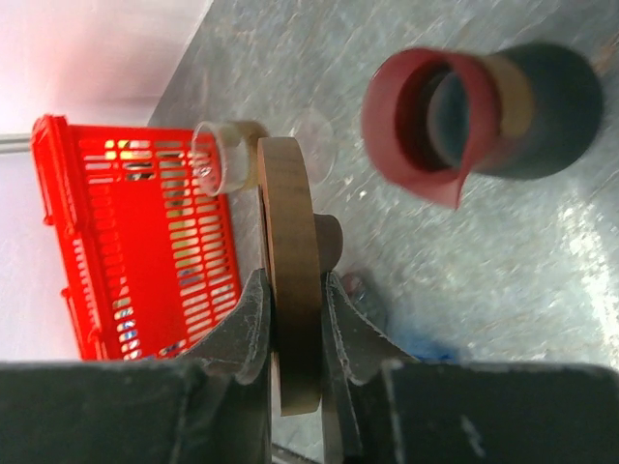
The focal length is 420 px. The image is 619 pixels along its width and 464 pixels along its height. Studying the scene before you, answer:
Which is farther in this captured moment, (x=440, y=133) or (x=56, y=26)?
(x=56, y=26)

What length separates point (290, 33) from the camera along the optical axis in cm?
47.9

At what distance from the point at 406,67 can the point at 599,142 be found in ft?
0.468

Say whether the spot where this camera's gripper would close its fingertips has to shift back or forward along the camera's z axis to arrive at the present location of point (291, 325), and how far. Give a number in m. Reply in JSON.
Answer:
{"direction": "back", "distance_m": 0.032}

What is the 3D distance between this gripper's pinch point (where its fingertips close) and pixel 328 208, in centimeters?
34.4

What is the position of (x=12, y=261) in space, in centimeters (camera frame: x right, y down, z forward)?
(-57.9, 5.7, 79.8)

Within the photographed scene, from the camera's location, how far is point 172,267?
62.6cm

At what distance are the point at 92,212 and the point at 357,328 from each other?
539mm

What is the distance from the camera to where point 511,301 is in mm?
330

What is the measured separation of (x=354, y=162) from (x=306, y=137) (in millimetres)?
86

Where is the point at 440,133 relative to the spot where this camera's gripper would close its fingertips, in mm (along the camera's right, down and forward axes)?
(81, -76, 96)

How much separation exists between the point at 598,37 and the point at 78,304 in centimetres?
86.6

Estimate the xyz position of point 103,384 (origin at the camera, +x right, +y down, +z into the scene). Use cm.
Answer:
(-1.7, 1.3, 3.4)

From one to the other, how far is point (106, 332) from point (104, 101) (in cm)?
48.5

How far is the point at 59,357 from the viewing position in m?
0.807

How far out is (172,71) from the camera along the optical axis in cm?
77.4

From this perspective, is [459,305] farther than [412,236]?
No

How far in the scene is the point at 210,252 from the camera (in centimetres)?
67.1

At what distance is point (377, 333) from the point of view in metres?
0.091

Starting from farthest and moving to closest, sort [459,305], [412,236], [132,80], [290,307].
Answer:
[132,80] > [412,236] > [459,305] > [290,307]

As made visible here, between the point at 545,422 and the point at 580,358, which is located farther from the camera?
the point at 580,358

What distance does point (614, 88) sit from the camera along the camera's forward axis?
25.0 centimetres

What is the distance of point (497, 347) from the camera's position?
1.141 ft

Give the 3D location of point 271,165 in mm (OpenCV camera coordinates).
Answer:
(-12, -20, 127)

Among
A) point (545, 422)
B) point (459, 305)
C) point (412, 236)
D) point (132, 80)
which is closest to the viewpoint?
point (545, 422)

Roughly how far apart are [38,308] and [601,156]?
36.23 inches

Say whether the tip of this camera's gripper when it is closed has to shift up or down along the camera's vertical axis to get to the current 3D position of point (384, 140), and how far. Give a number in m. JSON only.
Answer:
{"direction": "up", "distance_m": 0.069}
